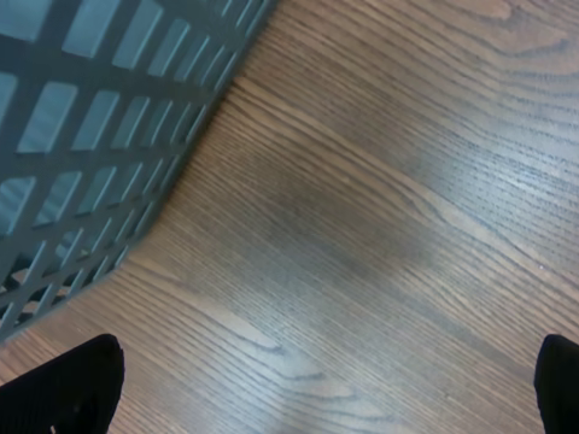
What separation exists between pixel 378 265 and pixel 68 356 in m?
0.225

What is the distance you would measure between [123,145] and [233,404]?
0.750 ft

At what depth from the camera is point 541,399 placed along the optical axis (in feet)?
0.269

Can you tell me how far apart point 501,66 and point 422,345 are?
0.200 metres

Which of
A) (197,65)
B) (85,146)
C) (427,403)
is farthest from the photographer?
(427,403)

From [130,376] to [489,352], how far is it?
296mm

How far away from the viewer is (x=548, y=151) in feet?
0.786

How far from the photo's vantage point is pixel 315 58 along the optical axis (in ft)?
0.883

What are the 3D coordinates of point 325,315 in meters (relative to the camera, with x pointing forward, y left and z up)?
(0.297, -0.028, -0.075)

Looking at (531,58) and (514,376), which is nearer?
(531,58)

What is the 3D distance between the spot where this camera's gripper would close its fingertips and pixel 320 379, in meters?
0.232

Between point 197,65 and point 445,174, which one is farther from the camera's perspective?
point 445,174

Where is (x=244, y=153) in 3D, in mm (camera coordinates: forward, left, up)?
(292, 32, 47)

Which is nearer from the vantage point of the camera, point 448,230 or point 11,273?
point 11,273

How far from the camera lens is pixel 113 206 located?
24.4cm

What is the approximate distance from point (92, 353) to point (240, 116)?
22.6 cm

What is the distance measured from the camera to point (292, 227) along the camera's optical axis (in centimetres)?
29.2

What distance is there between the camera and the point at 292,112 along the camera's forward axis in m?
0.279

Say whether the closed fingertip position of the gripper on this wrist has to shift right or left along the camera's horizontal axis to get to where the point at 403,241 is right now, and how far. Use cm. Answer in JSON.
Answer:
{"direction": "right", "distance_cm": 7.4}

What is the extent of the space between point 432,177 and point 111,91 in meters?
0.196

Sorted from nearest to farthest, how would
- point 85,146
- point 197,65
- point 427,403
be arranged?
point 85,146
point 197,65
point 427,403

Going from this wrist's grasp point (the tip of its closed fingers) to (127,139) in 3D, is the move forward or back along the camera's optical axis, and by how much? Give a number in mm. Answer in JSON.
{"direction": "forward", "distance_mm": 124}

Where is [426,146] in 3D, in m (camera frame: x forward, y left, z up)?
(0.259, -0.093, 0.048)

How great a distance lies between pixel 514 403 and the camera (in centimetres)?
27.0

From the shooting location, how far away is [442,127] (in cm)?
25.4

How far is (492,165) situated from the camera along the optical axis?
0.250m

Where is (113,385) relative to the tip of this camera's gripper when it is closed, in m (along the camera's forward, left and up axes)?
(0.002, 0.049, -0.006)
